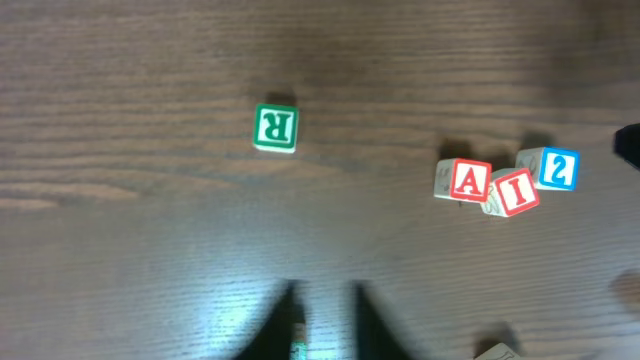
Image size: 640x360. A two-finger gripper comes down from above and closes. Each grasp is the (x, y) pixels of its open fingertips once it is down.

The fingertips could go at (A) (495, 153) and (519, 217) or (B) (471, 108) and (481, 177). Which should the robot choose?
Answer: A

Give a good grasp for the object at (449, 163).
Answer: [[494, 156], [502, 225]]

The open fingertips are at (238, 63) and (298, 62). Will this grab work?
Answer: No

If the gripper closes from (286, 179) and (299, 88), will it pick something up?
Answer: Yes

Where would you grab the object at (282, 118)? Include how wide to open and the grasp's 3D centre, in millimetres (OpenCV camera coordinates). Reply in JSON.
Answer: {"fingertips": [[244, 128], [310, 133]], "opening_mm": 51, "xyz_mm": [-35, -38, 251]}

